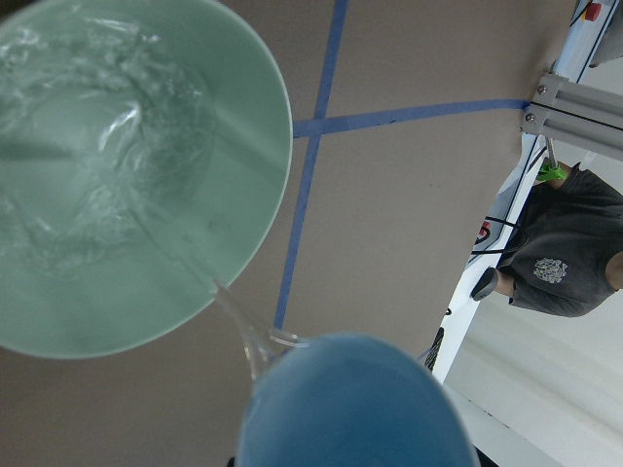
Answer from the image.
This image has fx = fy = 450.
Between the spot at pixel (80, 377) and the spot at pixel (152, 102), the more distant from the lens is the spot at pixel (80, 377).
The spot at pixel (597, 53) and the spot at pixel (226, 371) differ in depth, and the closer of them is the spot at pixel (226, 371).
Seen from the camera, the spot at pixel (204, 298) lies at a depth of 18.1 centimetres.
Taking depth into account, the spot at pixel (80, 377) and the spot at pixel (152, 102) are 13.3 centimetres apart.
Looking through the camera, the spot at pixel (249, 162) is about 18.5 centimetres away.
